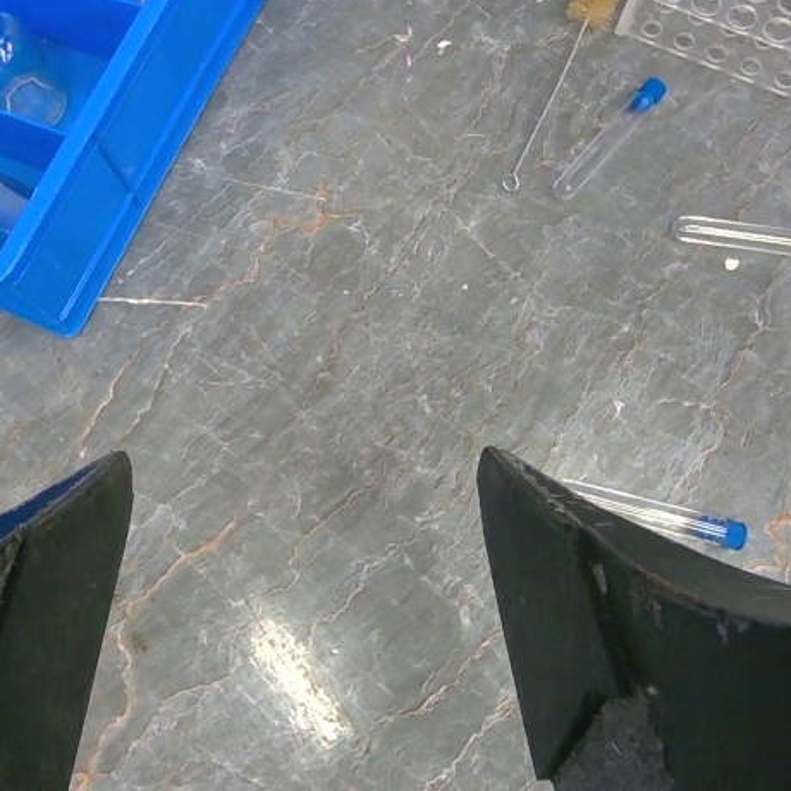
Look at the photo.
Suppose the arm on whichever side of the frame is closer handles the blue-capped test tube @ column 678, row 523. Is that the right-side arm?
yes

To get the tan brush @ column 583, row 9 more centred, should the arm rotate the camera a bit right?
yes

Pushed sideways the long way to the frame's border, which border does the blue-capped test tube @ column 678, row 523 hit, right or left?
left

